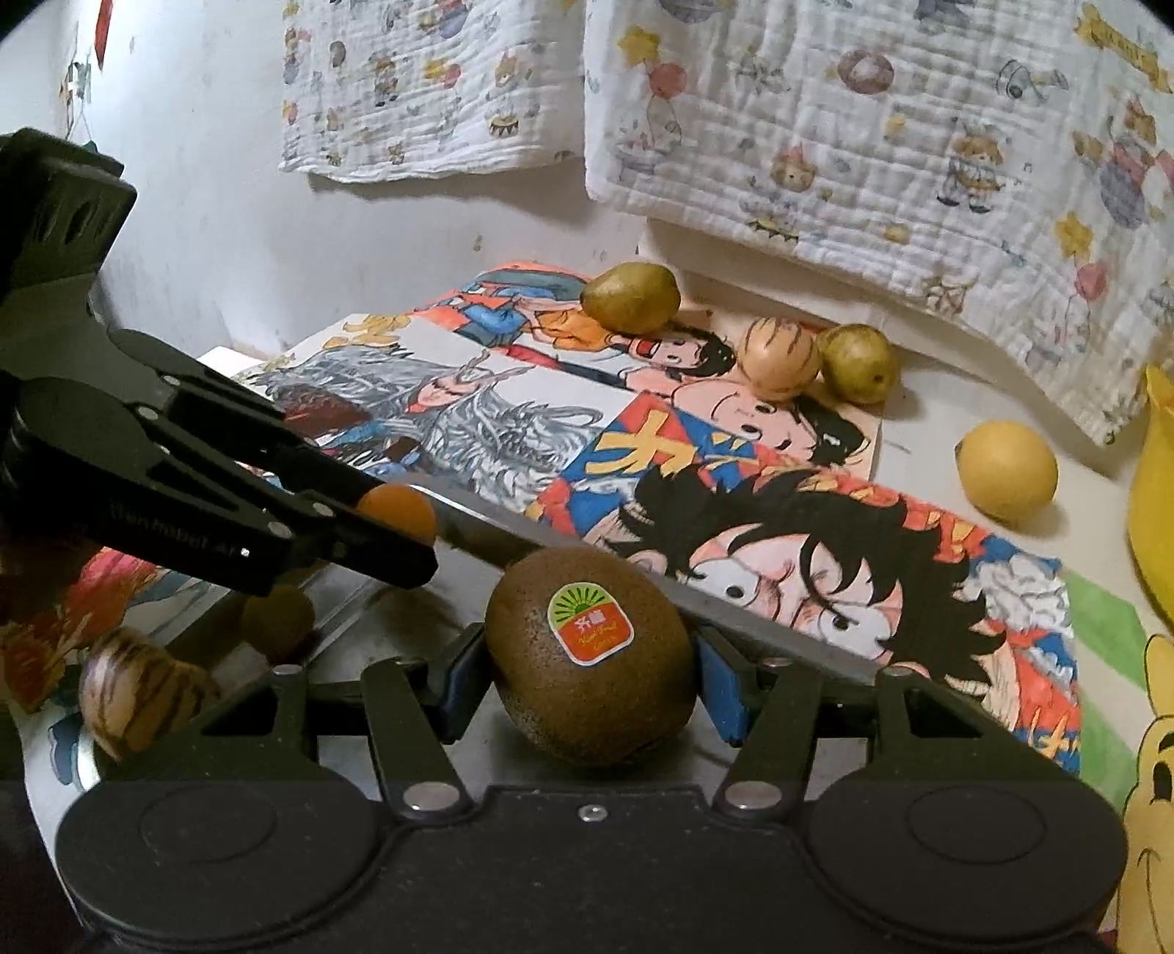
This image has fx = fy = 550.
Question: If someone pokes the left side of the kiwi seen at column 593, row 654 from the camera's perspective, does it slide farther or closer with respect to the yellow fruit seen at column 1009, row 472?
Answer: closer

Question: To bring the camera into contact with one of the kiwi or the yellow fruit seen at column 1009, row 472, which needs less travel?
Answer: the kiwi

Question: Which half of a mirrored copy of this photo contains the yellow fruit seen at column 1009, row 472, right or left?
Answer: left

Question: If the gripper always grabs whichever remaining object is closest to the camera, would it grab the yellow fruit seen at column 1009, row 472 earlier than the kiwi?
Answer: no

